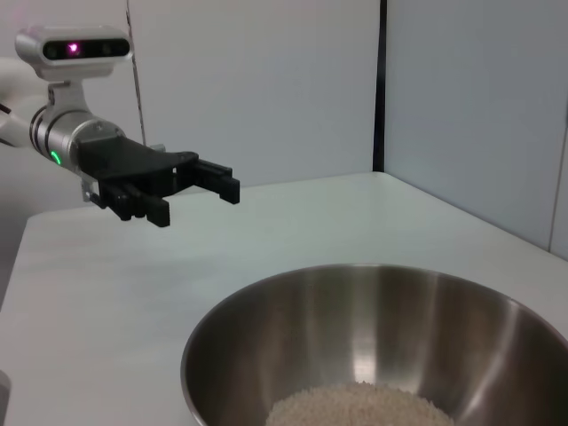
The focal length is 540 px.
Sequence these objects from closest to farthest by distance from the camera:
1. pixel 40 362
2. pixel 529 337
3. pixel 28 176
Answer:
pixel 529 337
pixel 40 362
pixel 28 176

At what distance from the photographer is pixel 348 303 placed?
1.318ft

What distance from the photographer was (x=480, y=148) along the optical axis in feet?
2.401

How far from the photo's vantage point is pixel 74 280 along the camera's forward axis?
0.601 m

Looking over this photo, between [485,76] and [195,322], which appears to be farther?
[485,76]

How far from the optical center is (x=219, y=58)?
84.1 centimetres

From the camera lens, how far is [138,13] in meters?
0.784

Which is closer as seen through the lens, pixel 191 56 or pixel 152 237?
pixel 152 237

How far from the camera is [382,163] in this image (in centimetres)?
101.2

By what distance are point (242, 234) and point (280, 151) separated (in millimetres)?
255

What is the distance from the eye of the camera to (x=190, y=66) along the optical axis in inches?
32.75

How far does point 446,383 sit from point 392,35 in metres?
0.681

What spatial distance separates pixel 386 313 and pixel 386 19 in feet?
2.174

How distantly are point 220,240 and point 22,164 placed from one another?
327 millimetres

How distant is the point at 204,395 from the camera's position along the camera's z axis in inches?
12.23

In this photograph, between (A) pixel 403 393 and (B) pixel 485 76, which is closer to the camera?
(A) pixel 403 393

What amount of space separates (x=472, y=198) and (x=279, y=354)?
486 mm

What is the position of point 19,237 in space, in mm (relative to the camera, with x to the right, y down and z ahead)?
(-404, 35, 809)

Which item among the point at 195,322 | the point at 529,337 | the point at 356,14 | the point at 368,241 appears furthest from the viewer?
the point at 356,14

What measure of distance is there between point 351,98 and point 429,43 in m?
0.173

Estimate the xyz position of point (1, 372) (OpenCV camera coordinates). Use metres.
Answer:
(-0.233, 0.128, 0.438)

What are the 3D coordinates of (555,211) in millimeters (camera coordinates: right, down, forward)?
(306, -3, 625)

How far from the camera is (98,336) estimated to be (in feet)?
1.609
